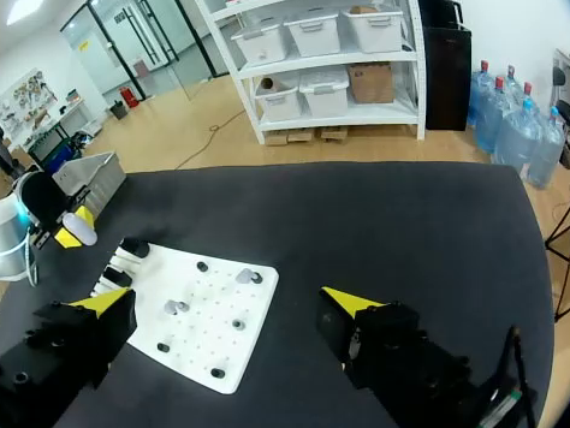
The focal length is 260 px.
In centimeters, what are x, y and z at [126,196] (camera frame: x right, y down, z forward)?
(-35.7, -3.8, 49.8)

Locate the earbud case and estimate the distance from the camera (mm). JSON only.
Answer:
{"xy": [83, 235], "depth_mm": 245}

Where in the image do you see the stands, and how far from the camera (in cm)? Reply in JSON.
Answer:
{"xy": [126, 260], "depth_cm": 36.1}

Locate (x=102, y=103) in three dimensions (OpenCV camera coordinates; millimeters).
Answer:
(-3436, -2164, 3652)

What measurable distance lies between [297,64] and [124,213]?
1.247 metres

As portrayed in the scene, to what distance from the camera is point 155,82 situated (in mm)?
3441

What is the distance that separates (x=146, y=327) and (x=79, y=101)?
15.774 ft

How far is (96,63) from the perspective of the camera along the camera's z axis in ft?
9.936

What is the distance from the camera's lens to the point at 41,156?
2513 mm

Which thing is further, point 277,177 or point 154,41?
point 154,41

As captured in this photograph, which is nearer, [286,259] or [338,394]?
[338,394]

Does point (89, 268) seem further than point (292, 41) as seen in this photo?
No

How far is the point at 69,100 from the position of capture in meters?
2.909

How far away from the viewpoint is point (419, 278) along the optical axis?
0.841 ft

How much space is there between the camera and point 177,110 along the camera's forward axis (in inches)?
111.16

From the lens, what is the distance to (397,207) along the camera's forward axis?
323 mm

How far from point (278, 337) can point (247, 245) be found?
0.445 ft

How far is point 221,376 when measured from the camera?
221mm

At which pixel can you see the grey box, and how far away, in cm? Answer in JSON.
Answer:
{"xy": [96, 173], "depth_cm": 46.0}

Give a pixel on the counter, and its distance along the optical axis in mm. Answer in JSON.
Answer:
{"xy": [383, 224], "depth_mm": 314}

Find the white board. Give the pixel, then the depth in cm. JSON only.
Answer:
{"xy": [197, 320], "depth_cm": 27.5}

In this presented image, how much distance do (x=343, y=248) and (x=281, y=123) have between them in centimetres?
150.3
